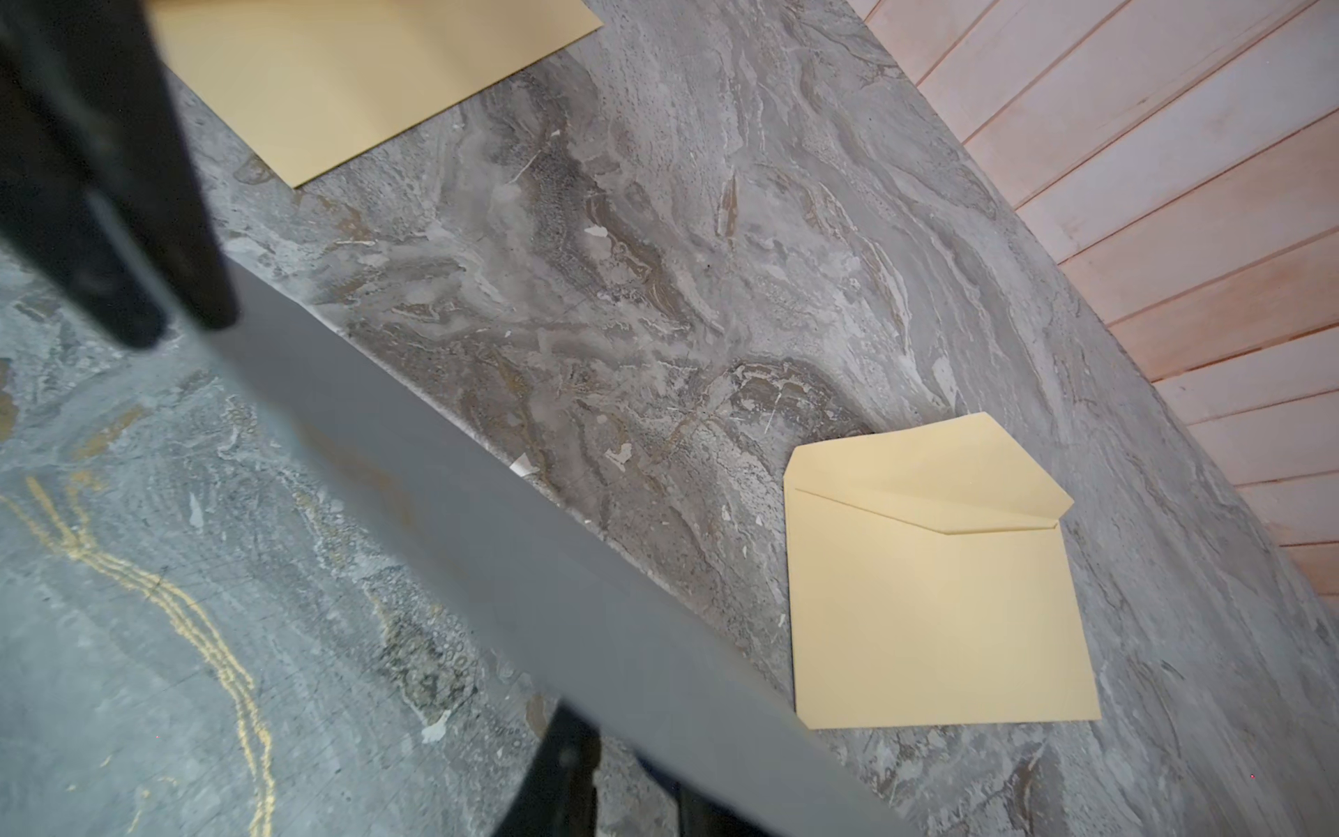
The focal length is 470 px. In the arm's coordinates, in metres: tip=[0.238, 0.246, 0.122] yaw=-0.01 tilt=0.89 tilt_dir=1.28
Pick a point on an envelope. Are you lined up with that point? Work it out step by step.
Envelope: pixel (936, 629)
Where the gripper would land if lowered vertically: (556, 646)
Offset right in the image ≈ 0.214 m
Offset up in the image ≈ 0.007 m
Image right, in the arm's axes = (cos(yaw), sin(yaw)) = (cos(-0.01), sin(-0.01)) = (1.000, -0.010)
Image up, in the arm's axes = (-sin(yaw), cos(yaw)) = (0.010, 1.000)
Move = offset right × image right + offset up × image up = 0.214 × (1.000, -0.010) + 0.007 × (0.010, 1.000) = (0.214, 0.005) m
New position = tip + move = (0.238, 0.246) + (0.214, 0.005) = (0.452, 0.251) m
Distance to move = √(0.214² + 0.005²) = 0.214 m
Lined up (within 0.02 m)? 0.214 ≥ 0.02, so no
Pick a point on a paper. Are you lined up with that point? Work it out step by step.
Paper: pixel (318, 77)
Where the gripper would land if lowered vertically: (556, 646)
Offset right in the image ≈ -0.139 m
Offset up in the image ≈ 0.240 m
Image right, in the arm's axes = (cos(yaw), sin(yaw)) = (cos(-0.01), sin(-0.01)) = (1.000, -0.010)
Image up, in the arm's axes = (-sin(yaw), cos(yaw)) = (0.010, 1.000)
Move = offset right × image right + offset up × image up = -0.139 × (1.000, -0.010) + 0.240 × (0.010, 1.000) = (-0.137, 0.241) m
New position = tip + move = (0.238, 0.246) + (-0.137, 0.241) = (0.101, 0.487) m
Distance to move = √((-0.137)² + 0.241²) = 0.277 m
Lined up (within 0.02 m)? 0.277 ≥ 0.02, so no
